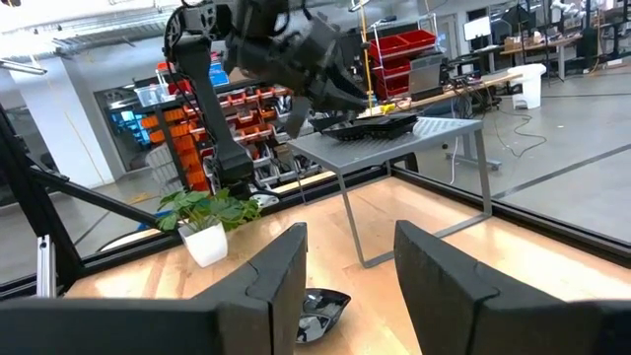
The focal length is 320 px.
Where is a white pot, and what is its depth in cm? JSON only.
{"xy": [207, 242], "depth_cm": 53.7}
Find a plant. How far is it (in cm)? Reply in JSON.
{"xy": [200, 210], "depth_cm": 53.2}
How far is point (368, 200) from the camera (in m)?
0.657
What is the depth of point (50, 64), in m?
3.830
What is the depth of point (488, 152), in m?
3.164
